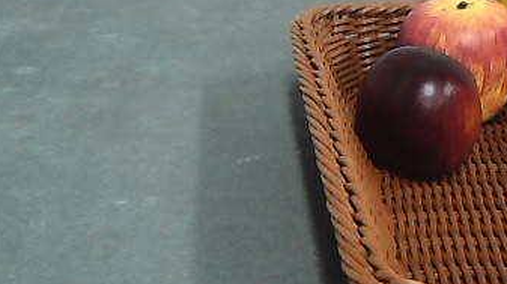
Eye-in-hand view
Q: Would the dark red fruit make it through a 30 millimeters-wide passage? Return a boolean.
A: False
Q: Give me the range from the camera to the red apple at 474,27. (in mm) Leave out the unit.
A: 365
Q: What depth does the camera see the dark red fruit at (mm)? Leave out the unit.
A: 330
